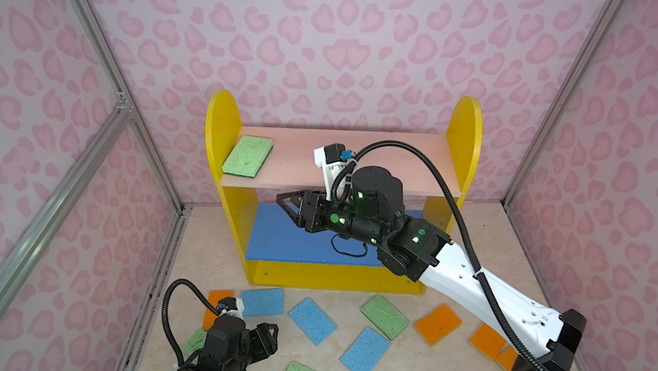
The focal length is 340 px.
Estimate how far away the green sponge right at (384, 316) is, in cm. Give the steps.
Actual span ≈ 12.2 cm
Edges: (368, 300), (401, 333)
Span in the image = √((401 − 368)² + (333 − 300)²) = 47 px
Depth = focal length × actual span / span in the image = 340 × 12.2 / 47 = 88.3 cm
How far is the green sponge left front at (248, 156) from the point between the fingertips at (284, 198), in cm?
15.7
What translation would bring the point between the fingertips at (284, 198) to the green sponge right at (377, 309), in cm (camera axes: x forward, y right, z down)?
31.0, 22.0, 27.3
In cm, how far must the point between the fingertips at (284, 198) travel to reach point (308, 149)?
10.8
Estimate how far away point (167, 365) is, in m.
0.878
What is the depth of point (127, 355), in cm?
93.9
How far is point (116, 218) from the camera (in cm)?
93.8
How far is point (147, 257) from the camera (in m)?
1.092
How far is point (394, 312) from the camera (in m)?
0.945
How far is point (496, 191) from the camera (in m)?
1.241
